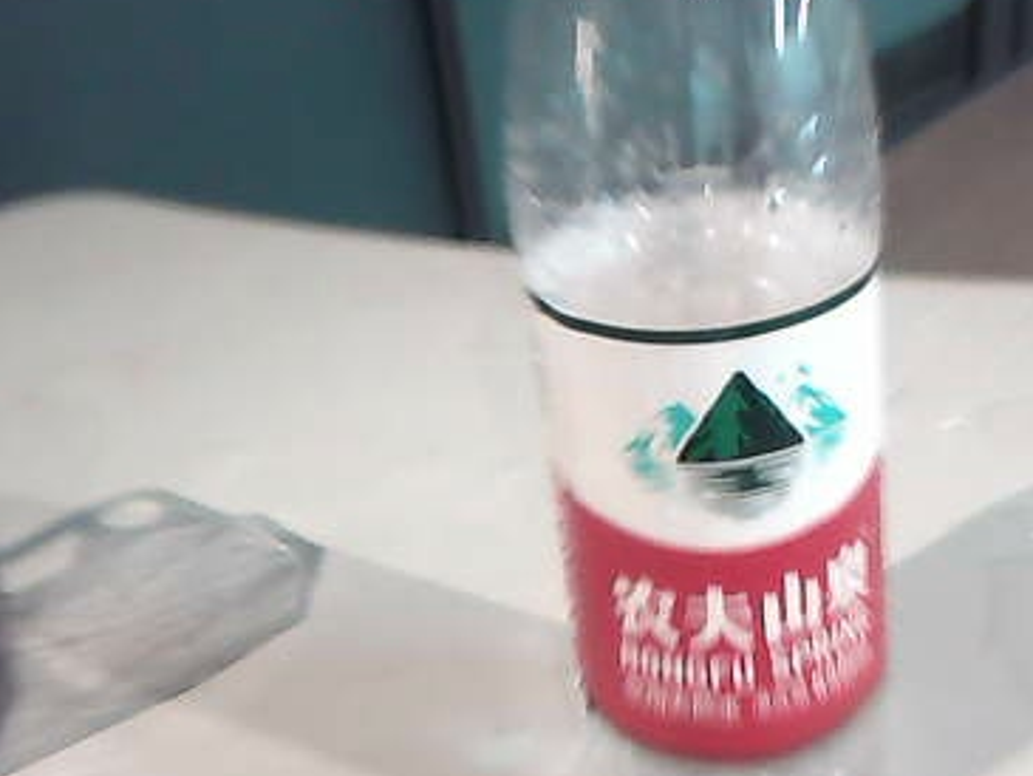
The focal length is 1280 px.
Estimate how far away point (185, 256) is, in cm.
63.8
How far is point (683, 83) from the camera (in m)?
0.198
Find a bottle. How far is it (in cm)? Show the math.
Pixel: (689, 100)
Edge pixels: (518, 248), (877, 242)
Apparent span = sqrt((877 - 518)^2 + (248 - 242)^2) = 359 px
Actual span ≈ 6.1 cm
Depth = focal length * actual span / apparent span = 1280 * 6.1 / 359 = 21.7 cm
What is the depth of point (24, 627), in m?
0.373
